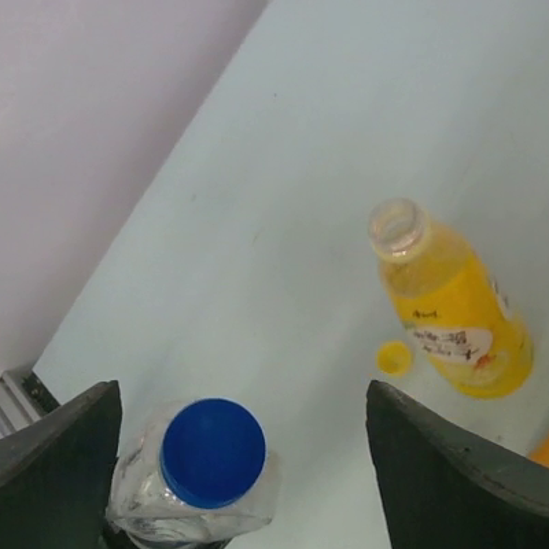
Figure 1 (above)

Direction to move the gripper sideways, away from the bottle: left.
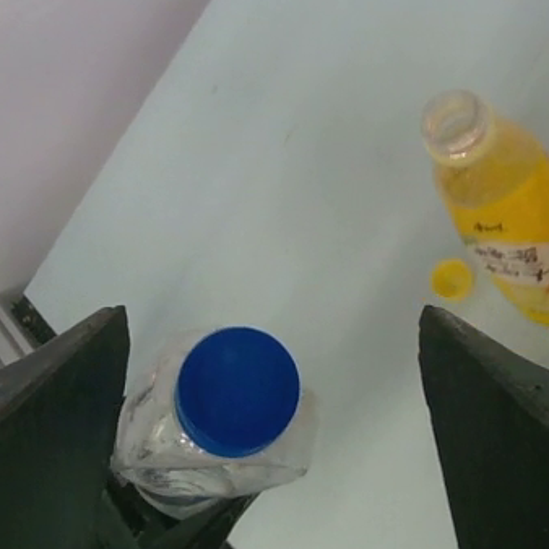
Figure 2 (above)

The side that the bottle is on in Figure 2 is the right.
